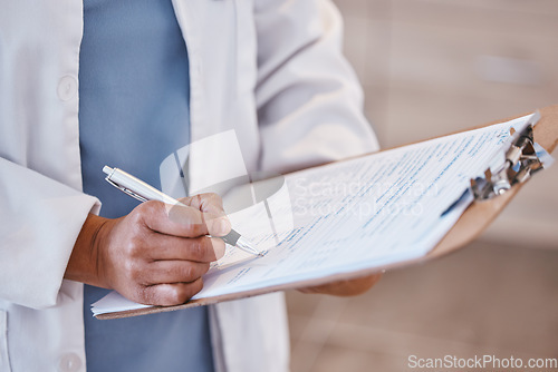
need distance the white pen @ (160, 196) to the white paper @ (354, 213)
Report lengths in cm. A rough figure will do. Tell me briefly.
They're about 14cm apart.
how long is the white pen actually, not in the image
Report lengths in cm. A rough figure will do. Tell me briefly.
It's 13cm long.
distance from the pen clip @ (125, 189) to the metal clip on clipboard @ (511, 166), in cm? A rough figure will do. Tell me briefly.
Close to 26cm.
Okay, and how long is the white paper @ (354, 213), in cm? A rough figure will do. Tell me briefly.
33cm or so.
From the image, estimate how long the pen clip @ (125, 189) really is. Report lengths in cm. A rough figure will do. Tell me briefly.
3cm, roughly.
